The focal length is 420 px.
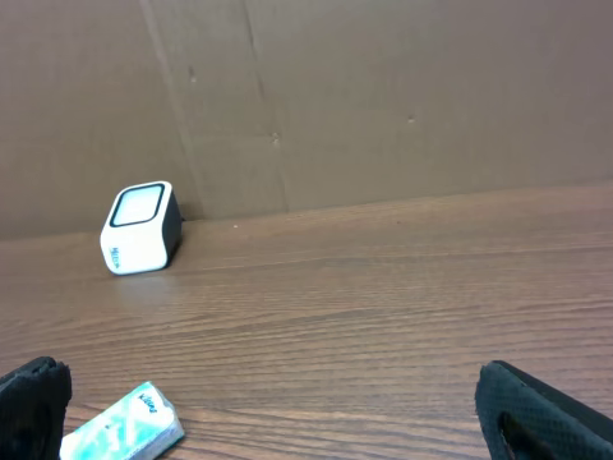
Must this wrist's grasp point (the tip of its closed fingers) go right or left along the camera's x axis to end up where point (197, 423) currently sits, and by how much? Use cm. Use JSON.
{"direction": "left", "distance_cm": 7.9}

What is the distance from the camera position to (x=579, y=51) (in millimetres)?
507

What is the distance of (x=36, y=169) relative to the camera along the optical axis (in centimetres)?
71.3

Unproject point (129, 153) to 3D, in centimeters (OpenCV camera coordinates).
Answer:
(-29.3, -12.6, 66.6)

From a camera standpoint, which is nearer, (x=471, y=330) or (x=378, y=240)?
(x=471, y=330)

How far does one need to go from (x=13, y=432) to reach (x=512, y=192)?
0.622 meters

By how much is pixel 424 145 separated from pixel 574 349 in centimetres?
33.6

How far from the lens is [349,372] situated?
0.341 m

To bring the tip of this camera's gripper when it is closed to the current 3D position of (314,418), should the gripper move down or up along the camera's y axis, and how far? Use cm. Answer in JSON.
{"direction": "down", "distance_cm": 10.4}

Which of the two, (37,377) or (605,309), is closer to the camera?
(37,377)

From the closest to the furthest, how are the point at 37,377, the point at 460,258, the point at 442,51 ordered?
1. the point at 37,377
2. the point at 460,258
3. the point at 442,51

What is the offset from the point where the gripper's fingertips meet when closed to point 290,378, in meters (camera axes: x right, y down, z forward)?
(-0.008, 0.089, 0.250)

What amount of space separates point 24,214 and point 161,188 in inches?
14.82

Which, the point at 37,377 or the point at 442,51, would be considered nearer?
the point at 37,377

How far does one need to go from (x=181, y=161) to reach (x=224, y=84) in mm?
146

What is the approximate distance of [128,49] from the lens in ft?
1.918

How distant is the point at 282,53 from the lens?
1.826 ft

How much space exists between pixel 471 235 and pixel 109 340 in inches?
16.91

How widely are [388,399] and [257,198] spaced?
1.382 ft

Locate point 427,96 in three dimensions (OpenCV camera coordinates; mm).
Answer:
(159, -177, 556)

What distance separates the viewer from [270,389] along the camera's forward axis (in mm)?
338

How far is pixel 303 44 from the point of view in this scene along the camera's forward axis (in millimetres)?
548

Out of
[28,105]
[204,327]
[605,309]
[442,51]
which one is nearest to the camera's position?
[605,309]

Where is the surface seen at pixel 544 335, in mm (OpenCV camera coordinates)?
(192, 85, 345)

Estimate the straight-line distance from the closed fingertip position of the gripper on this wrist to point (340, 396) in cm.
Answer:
24.7

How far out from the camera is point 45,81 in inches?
24.77

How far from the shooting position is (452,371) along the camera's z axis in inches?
12.85
